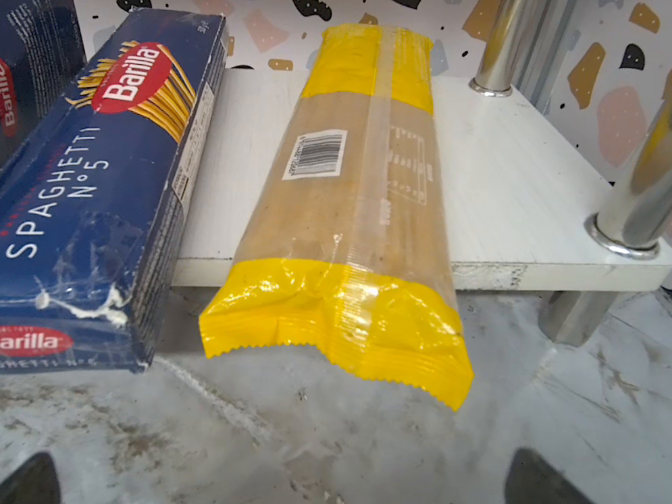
### Please estimate the fingertips' distance from the crinkly yellow-ended bag at column 341, row 271. (Unit: centimeters)
6.9 cm.

### Which way must you shift to be aligned with the slim Barilla box at column 39, row 288: left or right?
Left.

### From the gripper's perspective, how far above or below its aim is the slim Barilla box at column 39, row 288? (Unit: centimeters)
Up: 1.4 cm.

### Depth estimate for the slim Barilla box at column 39, row 288, please. (Unit: centimeters)
12.7 cm.

